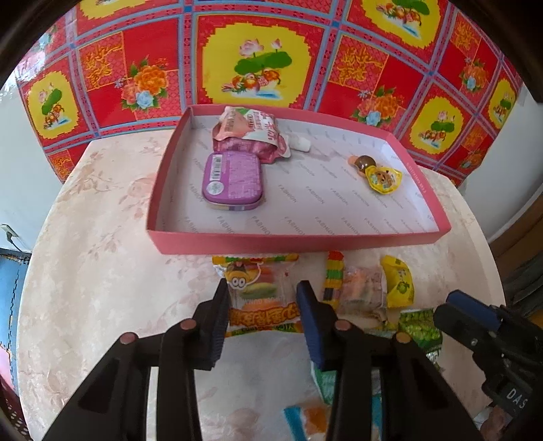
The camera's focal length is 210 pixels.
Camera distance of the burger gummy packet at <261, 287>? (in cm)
roughly 11.4 centimetres
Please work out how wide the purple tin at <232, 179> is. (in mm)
roughly 46 millimetres
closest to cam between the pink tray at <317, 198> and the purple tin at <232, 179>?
the purple tin
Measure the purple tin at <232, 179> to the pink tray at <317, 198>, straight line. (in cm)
roughly 7.9 centimetres
